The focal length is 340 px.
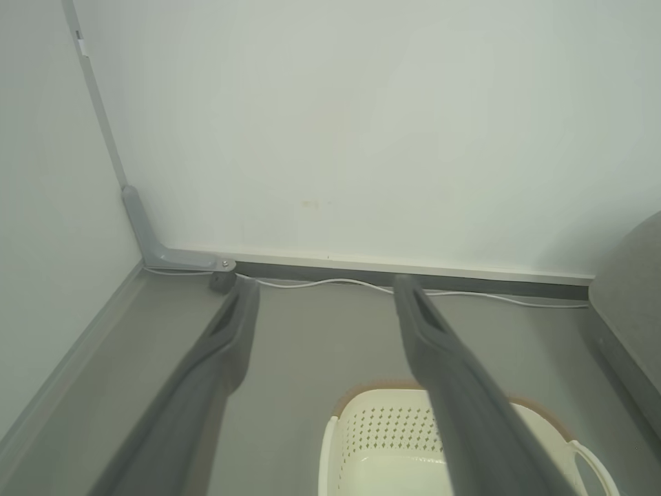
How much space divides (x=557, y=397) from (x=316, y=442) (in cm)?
45.3

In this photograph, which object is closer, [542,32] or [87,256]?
[542,32]

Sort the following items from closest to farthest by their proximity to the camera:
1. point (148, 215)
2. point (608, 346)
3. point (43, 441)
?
point (43, 441) < point (608, 346) < point (148, 215)

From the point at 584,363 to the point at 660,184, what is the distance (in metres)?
0.393

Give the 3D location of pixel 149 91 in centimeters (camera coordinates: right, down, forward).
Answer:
(-32.9, -28.5, 61.8)

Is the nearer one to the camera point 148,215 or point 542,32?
point 542,32

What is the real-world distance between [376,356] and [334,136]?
0.438 metres

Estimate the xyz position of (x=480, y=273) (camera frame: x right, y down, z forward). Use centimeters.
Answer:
(36.6, 6.2, 80.6)

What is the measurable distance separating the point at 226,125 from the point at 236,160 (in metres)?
0.070

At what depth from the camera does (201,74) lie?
1.955 feet

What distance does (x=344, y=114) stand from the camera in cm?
62.1

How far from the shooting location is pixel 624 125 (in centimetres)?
58.8

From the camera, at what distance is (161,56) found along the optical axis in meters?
0.582

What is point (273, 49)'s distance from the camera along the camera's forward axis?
0.566 m

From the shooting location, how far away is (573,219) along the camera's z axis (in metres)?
0.711

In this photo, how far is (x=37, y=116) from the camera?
19.03 inches

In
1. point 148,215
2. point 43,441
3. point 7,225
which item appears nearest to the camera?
point 7,225

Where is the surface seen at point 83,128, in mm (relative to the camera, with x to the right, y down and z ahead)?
(-425, -207, 578)

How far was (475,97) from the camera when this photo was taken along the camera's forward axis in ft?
1.921

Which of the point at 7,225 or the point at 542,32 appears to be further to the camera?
the point at 542,32

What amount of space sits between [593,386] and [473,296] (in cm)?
29.9

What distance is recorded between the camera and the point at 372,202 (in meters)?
0.724

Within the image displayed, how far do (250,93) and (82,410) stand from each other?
628 millimetres
